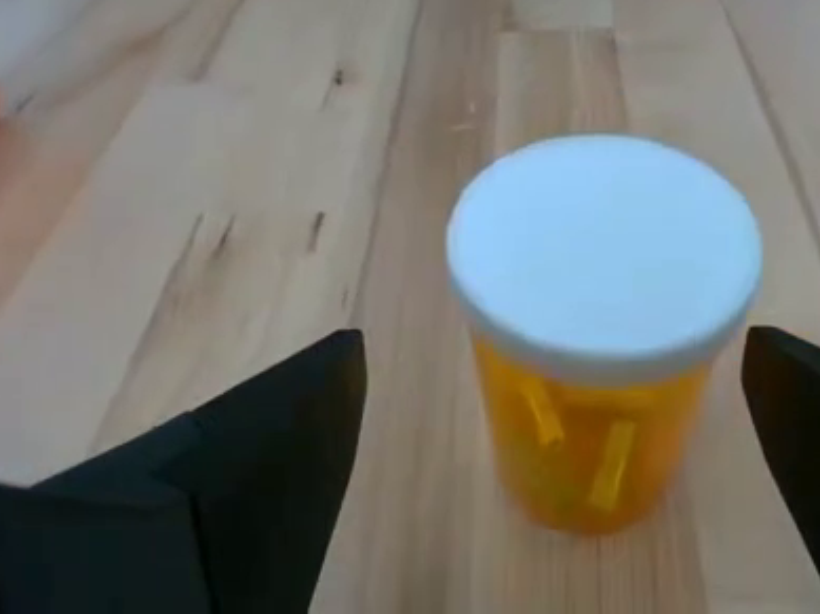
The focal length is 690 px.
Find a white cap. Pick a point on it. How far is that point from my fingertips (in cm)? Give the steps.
Where the fingertips would meet: at (562, 361), depth ≈ 11.0 cm
White cap: at (603, 235), depth ≈ 9.2 cm
Ahead = object depth - fingertip depth = 9.2 - 11.0 = -1.8 cm
Right of the fingertips ≈ 0.4 cm
Down from the fingertips ≈ -2.0 cm
Straight-line distance = √(ahead² + right² + down²) = √((-1.8)² + 0.4² + (-2.0)²) = 2.7 cm
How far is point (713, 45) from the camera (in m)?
0.250
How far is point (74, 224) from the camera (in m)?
0.202
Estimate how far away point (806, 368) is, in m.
0.087
